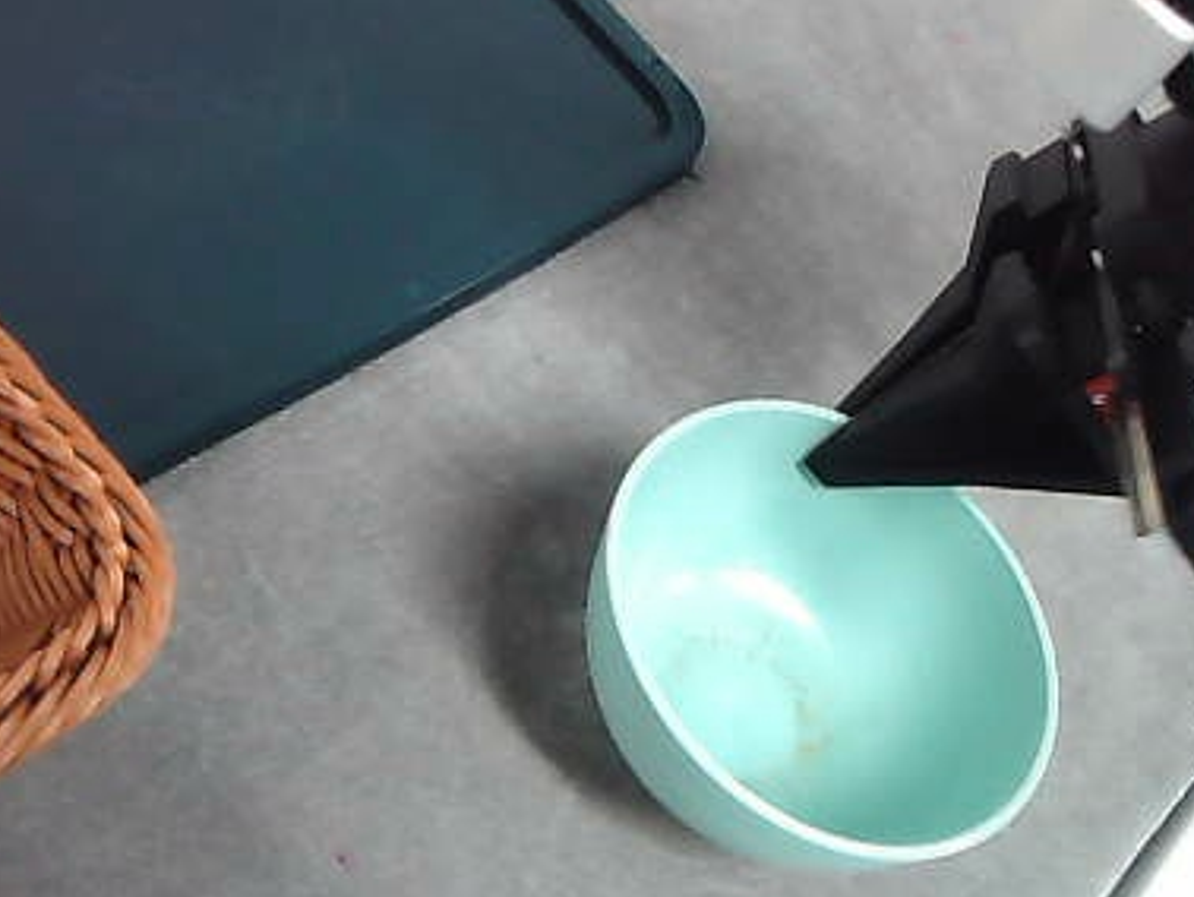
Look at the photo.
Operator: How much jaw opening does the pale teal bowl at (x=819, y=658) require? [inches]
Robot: About 4.6 in.
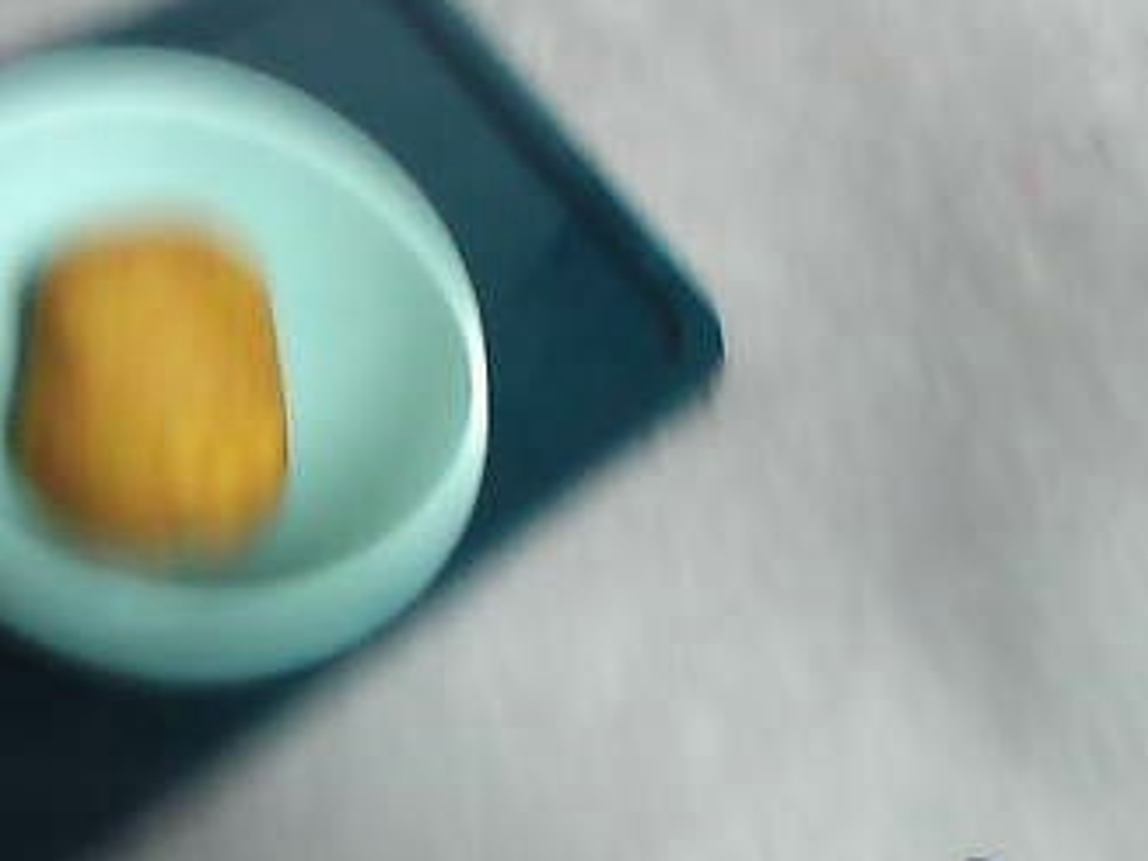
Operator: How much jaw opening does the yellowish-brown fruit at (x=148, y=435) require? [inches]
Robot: About 2.1 in.
